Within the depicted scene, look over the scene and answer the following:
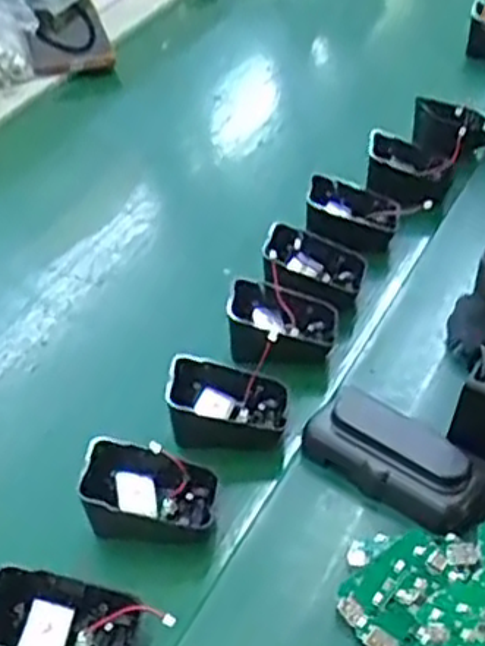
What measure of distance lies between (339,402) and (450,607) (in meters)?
0.14

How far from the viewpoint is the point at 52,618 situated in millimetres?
381

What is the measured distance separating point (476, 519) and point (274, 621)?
11.9 cm

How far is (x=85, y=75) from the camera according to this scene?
2.911 ft

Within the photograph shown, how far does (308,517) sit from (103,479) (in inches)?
4.40

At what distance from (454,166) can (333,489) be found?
345 mm

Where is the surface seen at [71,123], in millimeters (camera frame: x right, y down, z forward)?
(-166, -187, 909)

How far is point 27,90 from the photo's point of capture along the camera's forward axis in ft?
2.86

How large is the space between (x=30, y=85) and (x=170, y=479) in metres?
0.54

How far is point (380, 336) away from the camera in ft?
1.81

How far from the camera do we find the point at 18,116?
0.88m

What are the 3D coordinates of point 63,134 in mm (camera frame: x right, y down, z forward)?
(-173, -178, 911)

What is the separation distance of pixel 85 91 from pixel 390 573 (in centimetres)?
64.5

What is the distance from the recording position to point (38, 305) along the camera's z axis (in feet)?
1.99

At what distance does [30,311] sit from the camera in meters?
0.61

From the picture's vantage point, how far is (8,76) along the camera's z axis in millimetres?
864

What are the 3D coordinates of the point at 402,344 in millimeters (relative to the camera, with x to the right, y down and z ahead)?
(104, 15, 548)

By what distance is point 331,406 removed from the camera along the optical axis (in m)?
0.47
